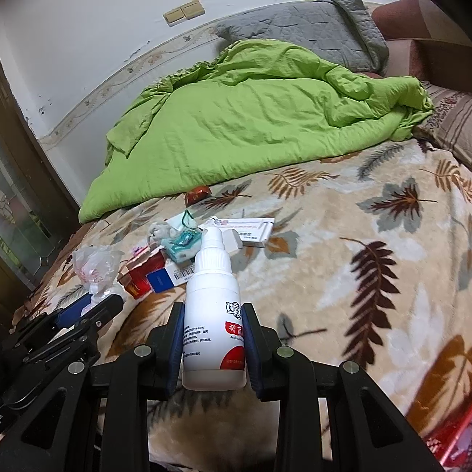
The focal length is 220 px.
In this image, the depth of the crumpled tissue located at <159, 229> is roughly 0.346 meters.
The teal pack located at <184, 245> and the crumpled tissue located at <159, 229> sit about 0.068 meters from each other.
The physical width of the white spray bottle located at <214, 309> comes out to 0.028 meters.
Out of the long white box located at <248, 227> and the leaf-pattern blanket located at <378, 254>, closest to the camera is the leaf-pattern blanket.
